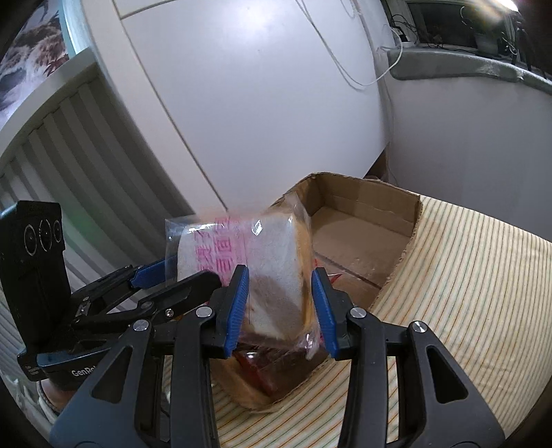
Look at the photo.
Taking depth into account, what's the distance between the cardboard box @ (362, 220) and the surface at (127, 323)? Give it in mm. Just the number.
274
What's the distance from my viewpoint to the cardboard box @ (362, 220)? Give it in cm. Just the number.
26.9
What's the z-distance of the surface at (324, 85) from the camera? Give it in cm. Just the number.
35.8
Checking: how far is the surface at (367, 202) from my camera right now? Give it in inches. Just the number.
9.9
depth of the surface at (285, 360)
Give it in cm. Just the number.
16.9
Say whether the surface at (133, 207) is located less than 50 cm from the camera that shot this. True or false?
True.
